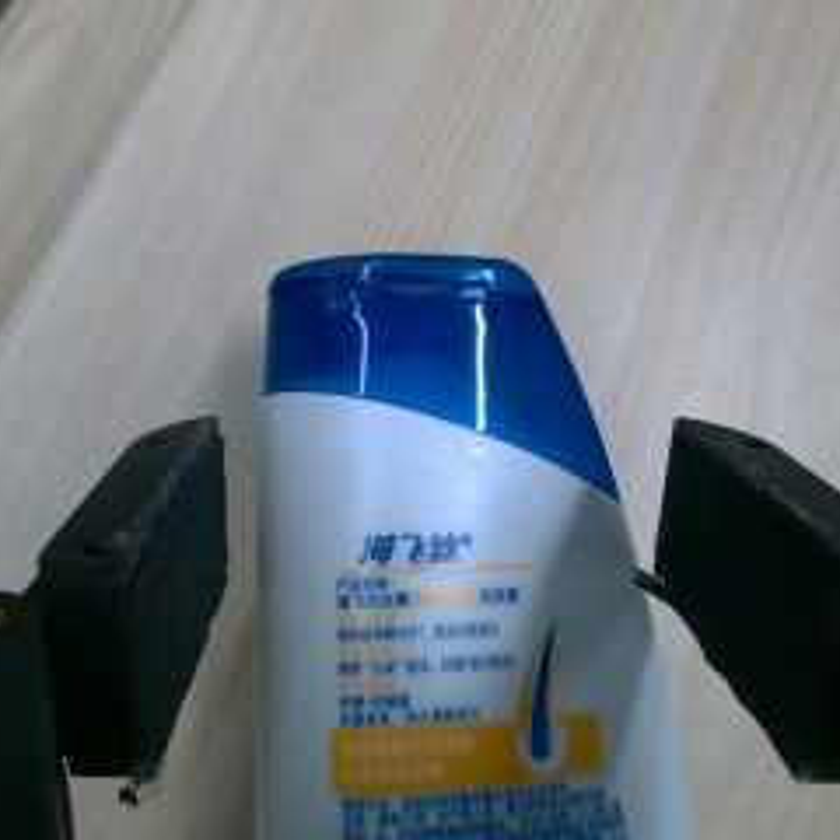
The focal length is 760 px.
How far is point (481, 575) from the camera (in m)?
0.096
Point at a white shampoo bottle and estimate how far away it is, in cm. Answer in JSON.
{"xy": [460, 596], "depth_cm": 9.5}
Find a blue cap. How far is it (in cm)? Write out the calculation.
Location: (407, 341)
Opposite edges: (272, 293), (580, 386)
Apparent span = √((580 − 272)² + (386 − 293)²) = 322 px
Actual span ≈ 4.6 cm
Depth = focal length × actual span / apparent span = 760 × 4.6 / 322 = 10.9 cm
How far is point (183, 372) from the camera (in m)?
0.138
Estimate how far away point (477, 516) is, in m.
0.098
